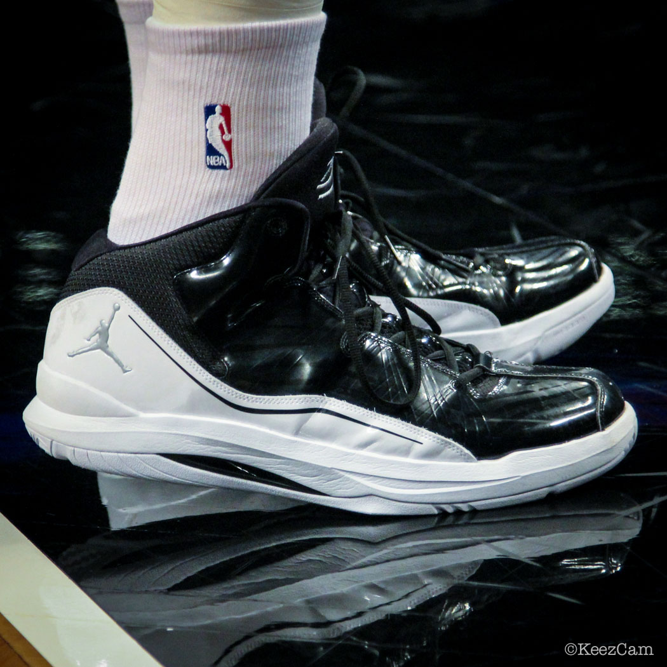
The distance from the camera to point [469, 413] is 724 mm.
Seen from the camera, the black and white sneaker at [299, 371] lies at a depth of 712 mm.
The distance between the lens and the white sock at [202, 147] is 688 mm.
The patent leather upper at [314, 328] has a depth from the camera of 716 mm.
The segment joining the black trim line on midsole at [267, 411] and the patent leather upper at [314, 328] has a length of 52 mm.
